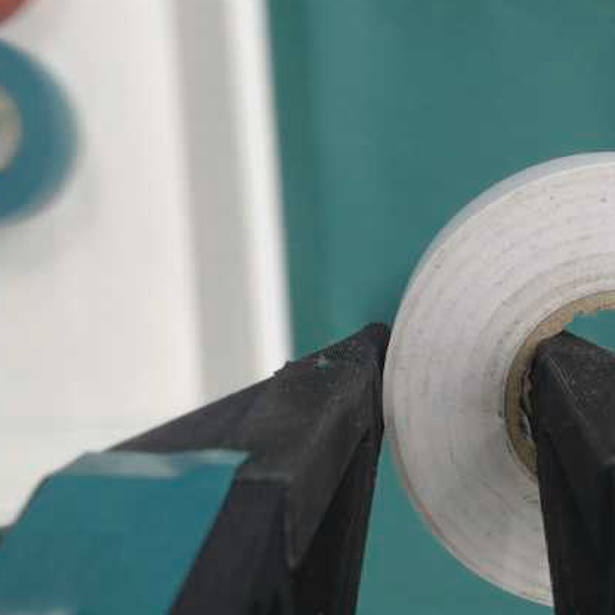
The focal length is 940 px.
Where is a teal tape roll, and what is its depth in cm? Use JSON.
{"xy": [22, 99], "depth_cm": 34.6}
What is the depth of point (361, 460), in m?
0.141
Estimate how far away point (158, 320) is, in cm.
37.2
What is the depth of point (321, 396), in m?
0.121
